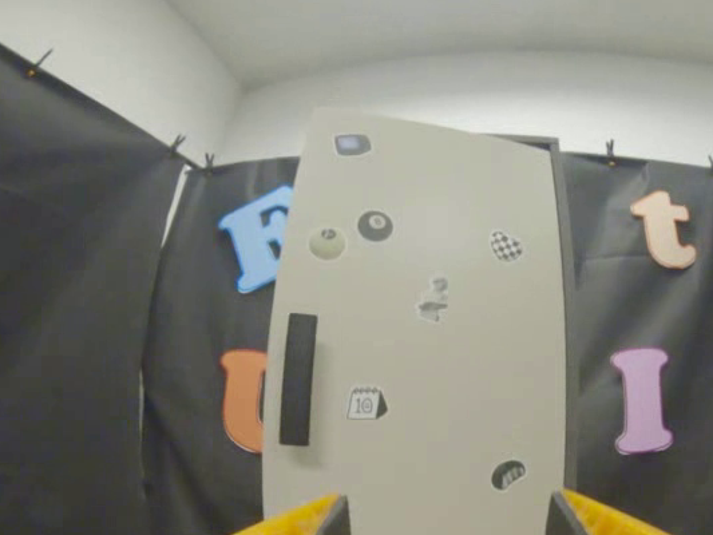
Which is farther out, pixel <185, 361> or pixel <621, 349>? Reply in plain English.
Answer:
The farther one is pixel <185, 361>.
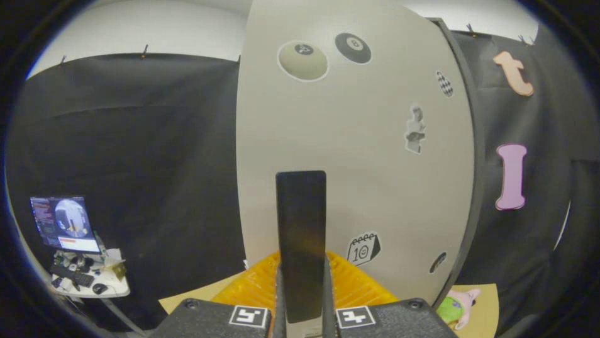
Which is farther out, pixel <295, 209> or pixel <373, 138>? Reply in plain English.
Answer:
The farther one is pixel <373, 138>.
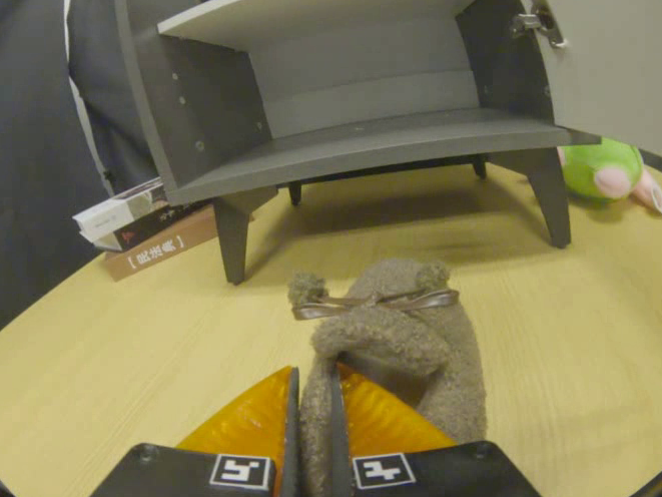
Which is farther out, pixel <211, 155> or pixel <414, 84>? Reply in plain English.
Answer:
The farther one is pixel <414, 84>.
